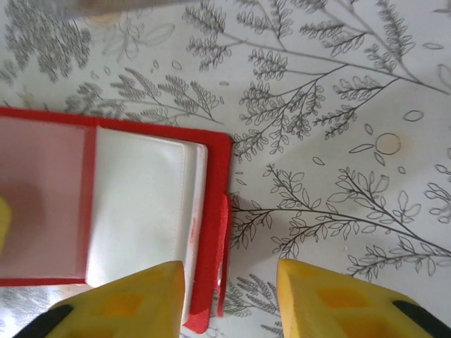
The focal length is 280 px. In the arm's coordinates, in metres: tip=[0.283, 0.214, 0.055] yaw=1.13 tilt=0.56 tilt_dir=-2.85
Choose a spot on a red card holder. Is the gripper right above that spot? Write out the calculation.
Red card holder: at (212, 264)
Going straight down, the gripper lands at: (264, 239)
Error right in the image ≈ -0.027 m
Error up in the image ≈ -0.015 m
Image right, in the arm's axes = (cos(yaw), sin(yaw)) = (cos(1.13), sin(1.13)) = (0.427, 0.904)
Image up, in the arm's axes = (-sin(yaw), cos(yaw)) = (-0.904, 0.427)
Move = error right · image right + error up · image up = -0.027 · (0.427, 0.904) + (-0.015) · (-0.904, 0.427) = (0.002, -0.031) m
New position = tip + move = (0.283, 0.214) + (0.002, -0.031) = (0.285, 0.183) m
Distance to move = √(0.002² + (-0.031)²) = 0.031 m
Lined up (within 0.02 m)? 0.031 ≥ 0.02, so no
